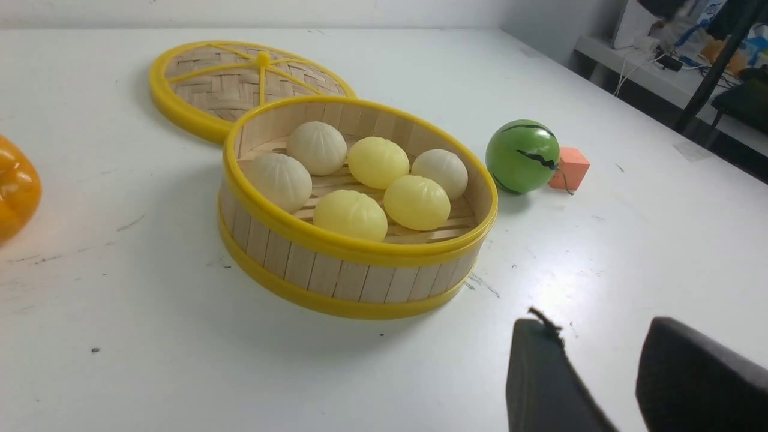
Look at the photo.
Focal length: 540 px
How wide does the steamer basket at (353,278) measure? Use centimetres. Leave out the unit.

19.1

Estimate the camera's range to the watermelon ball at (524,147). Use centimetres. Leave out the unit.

54.2

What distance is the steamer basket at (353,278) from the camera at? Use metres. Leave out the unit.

0.363

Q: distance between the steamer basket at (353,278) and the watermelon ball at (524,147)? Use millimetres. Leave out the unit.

264

